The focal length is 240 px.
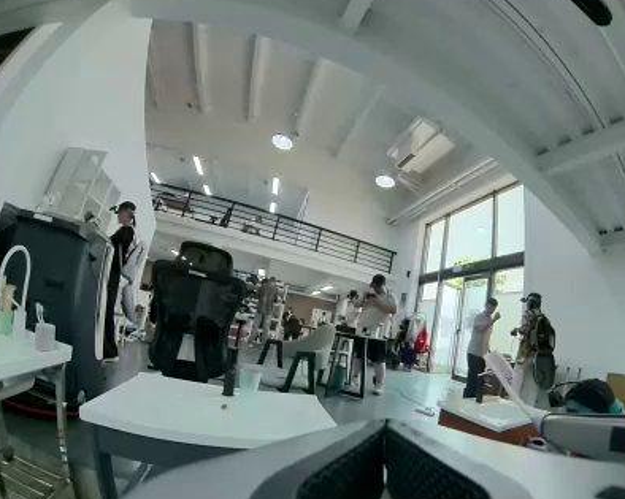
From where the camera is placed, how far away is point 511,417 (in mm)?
690

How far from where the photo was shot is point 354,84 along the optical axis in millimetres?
4813

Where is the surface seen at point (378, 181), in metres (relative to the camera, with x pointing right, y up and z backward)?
(1.631, 1.822, -6.137)

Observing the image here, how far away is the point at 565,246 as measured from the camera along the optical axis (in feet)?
7.66

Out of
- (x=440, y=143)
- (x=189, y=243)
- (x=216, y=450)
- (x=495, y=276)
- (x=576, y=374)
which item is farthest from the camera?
(x=440, y=143)

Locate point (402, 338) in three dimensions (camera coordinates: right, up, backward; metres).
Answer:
(2.047, -2.064, -5.038)

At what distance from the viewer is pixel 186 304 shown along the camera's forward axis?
129.1 centimetres

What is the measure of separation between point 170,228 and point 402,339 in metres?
6.29

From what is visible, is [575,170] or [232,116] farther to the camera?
[232,116]

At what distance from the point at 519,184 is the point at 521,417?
497.4 centimetres

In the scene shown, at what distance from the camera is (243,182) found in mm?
6812

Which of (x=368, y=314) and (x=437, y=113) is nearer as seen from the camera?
(x=437, y=113)

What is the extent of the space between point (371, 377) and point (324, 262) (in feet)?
12.74

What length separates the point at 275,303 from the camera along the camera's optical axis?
5.52m

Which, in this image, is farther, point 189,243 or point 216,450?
point 189,243

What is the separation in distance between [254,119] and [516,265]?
6.98 metres

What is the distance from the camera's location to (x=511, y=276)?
3.42 metres

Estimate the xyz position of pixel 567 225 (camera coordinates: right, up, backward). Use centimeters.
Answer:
(275.4, 45.7, -175.7)

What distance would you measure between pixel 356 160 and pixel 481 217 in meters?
3.79

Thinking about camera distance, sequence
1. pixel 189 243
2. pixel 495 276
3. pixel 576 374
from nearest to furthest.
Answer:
pixel 189 243, pixel 576 374, pixel 495 276

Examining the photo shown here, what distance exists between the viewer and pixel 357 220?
7.09 m

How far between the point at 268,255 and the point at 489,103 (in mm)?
5631

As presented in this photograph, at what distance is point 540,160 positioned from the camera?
1517mm
